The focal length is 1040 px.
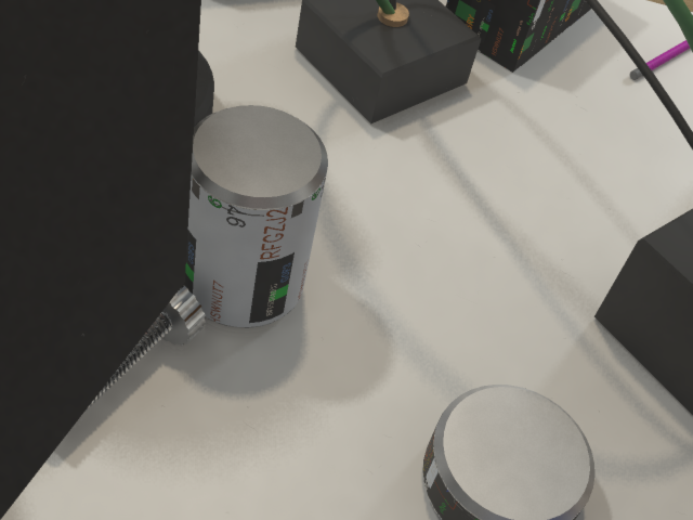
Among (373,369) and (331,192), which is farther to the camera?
(331,192)

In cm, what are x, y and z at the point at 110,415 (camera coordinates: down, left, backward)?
(8.2, 12.4, -54.8)

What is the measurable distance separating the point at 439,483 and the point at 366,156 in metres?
0.26

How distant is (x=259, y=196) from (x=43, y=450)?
185 mm

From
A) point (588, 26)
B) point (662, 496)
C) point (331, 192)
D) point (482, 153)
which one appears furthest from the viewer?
point (588, 26)

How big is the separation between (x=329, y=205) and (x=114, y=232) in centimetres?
33.1

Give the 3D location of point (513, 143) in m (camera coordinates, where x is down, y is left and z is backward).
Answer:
(-0.082, -0.117, -0.730)

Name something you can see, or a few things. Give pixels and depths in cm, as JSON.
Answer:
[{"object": "can", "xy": [252, 213], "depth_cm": 51.6}]

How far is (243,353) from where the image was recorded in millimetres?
585

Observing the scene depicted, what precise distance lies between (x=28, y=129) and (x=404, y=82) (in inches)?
18.45

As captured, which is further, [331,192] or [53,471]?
[331,192]

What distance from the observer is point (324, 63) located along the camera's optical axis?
0.73m

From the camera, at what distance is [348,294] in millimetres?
623

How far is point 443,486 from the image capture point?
0.52 m

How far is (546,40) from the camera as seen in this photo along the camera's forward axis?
0.80m

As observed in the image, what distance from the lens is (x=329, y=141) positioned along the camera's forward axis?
703 millimetres

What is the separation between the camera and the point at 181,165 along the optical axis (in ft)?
1.22

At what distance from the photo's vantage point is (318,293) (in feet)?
2.04
